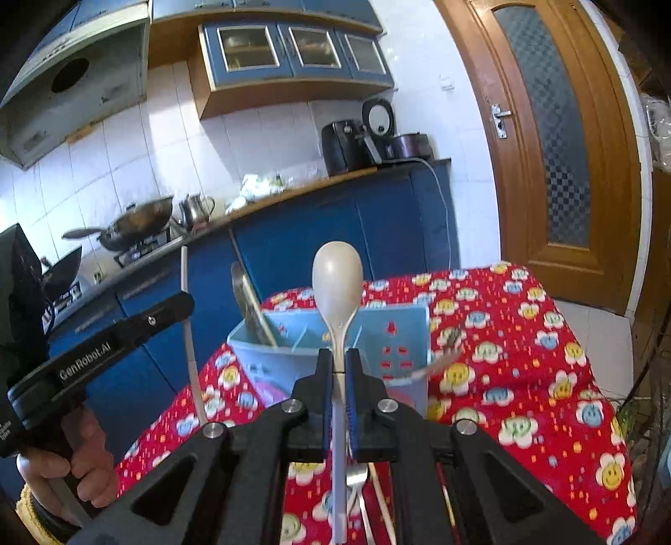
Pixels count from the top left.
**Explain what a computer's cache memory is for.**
It keeps frequently used data close to the processor so it can be reached quickly.

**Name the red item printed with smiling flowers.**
It is a tablecloth.

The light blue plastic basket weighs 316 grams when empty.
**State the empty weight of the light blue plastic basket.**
316 grams

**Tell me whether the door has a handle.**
Yes, there is a metal handle on the door.

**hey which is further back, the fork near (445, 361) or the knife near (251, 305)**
The knife sits farther back.

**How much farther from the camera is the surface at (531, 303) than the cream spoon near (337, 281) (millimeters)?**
That's about 179 millimeters.

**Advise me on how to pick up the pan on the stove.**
Hold it firmly by its long handle and keep it level, in case the metal is hot.

